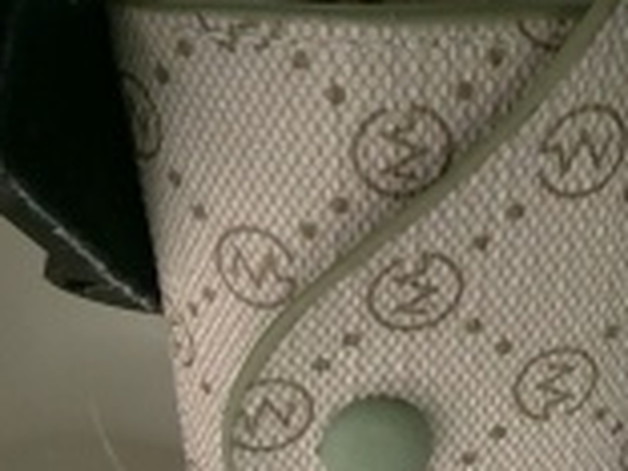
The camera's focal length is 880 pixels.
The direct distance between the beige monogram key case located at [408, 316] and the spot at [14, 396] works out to 0.074 metres.
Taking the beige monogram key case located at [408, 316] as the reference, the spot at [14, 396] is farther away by 0.050 metres.
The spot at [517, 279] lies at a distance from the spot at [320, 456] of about 0.028 metres.
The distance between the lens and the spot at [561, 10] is 0.078 metres.
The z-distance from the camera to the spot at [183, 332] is 0.101 metres.
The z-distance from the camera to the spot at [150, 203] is 0.098 metres.
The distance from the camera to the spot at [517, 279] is 0.087 metres.
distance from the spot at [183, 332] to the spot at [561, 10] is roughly 0.053 metres
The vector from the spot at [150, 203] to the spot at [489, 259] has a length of 0.037 metres.
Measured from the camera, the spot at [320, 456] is 0.095 metres away.
